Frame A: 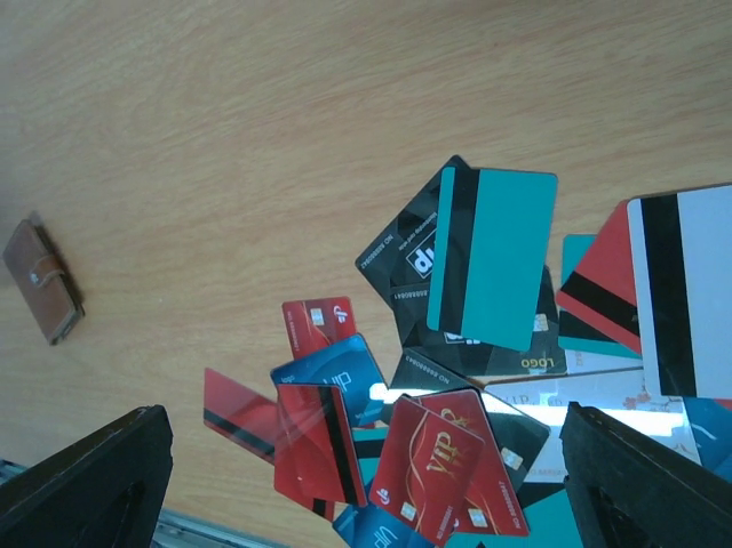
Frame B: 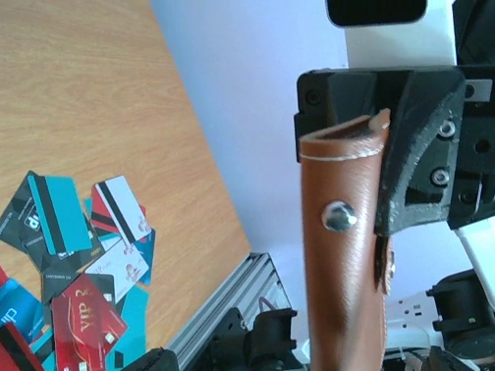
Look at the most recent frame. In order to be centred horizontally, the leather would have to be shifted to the left.
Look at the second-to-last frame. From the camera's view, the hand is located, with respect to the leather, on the right.
